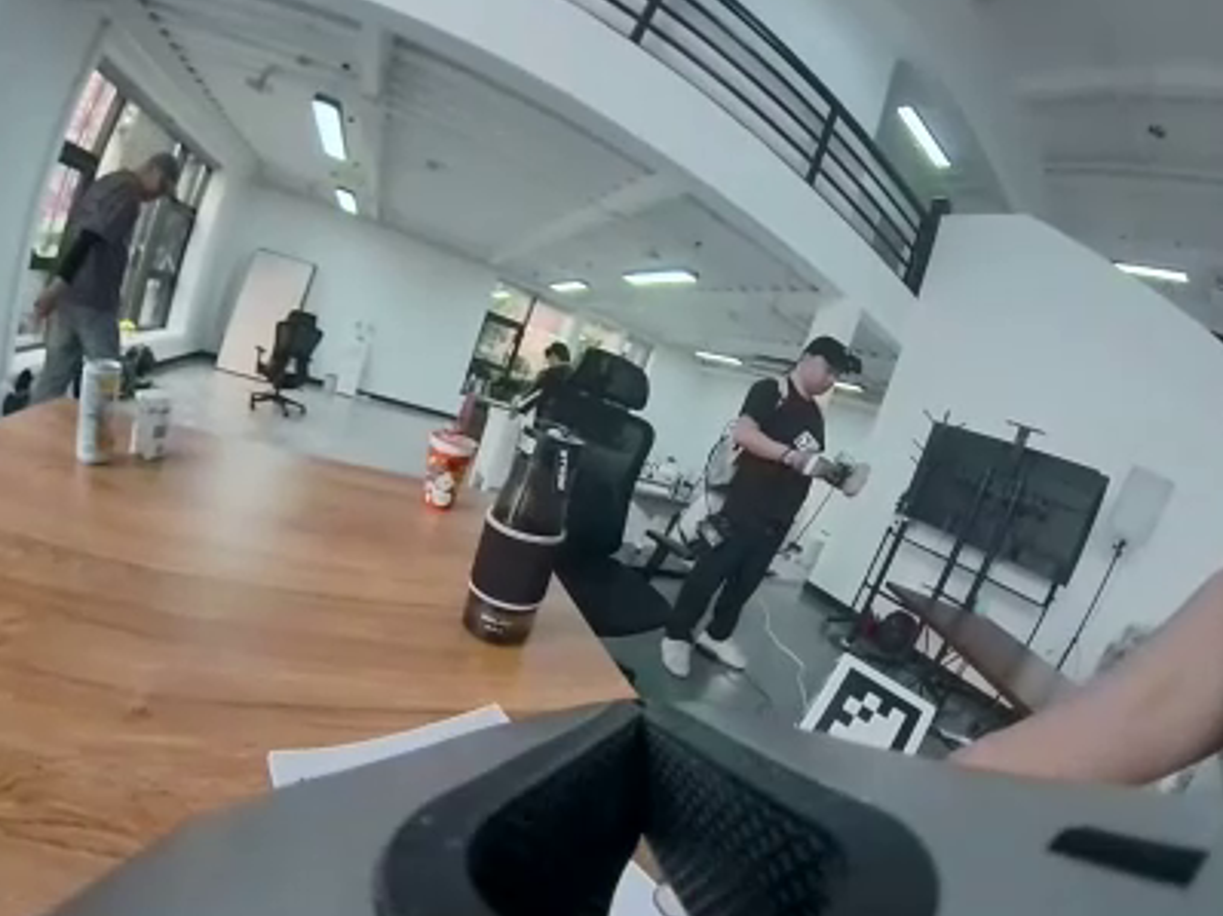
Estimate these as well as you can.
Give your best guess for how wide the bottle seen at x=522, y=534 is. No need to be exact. 0.08 m
